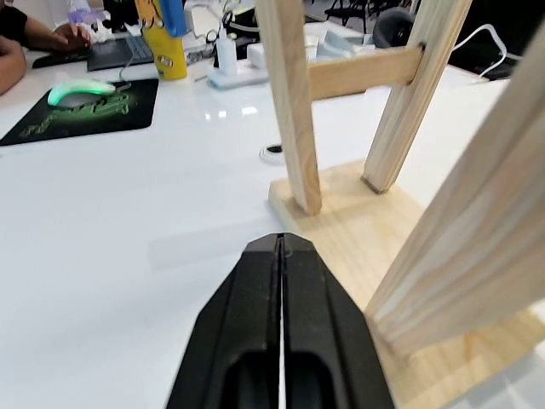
Hey, which is nearer the camera, point (512,141) or the board at pixel (358,205)?
Answer: Point (512,141) is the nearer one.
Calculate the distance from the board at pixel (358,205) to point (293,152). Answer in centimetres.
Answer: Approximately 9.9 cm.
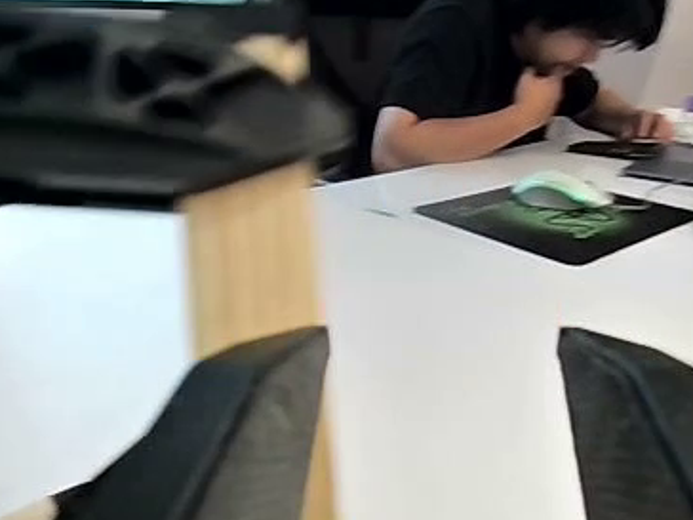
Hey, which is nearer the camera, point (473,490) or the bar at pixel (254,271)?
Answer: The bar at pixel (254,271) is the nearer one.
Calculate the distance from point (665,292) to the bar at pixel (254,271). Answer in centimetres.
Answer: Approximately 44.6 cm.
